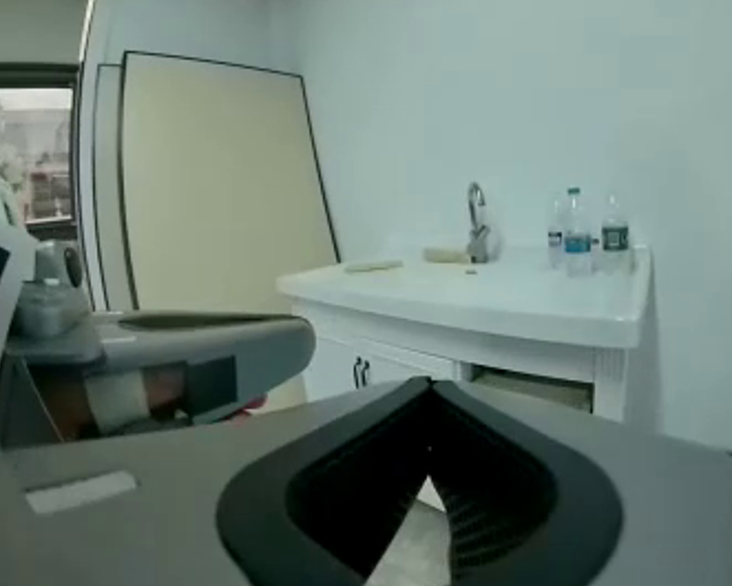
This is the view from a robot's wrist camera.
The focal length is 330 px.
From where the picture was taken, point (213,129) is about 1.40 meters away.
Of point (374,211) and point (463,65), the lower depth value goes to point (463,65).
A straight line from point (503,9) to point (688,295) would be 1.06 meters long.
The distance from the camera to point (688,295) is 0.64 meters.
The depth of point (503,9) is 0.77 meters.
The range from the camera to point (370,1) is 1.17 meters.
